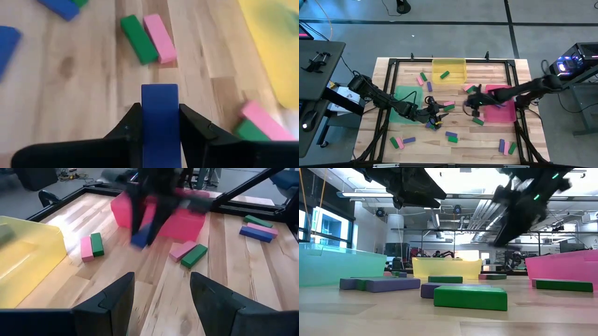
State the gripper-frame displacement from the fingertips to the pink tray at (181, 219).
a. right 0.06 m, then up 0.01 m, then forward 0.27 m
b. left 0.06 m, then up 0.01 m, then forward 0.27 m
a. right 0.06 m, then up 0.01 m, then forward 0.27 m
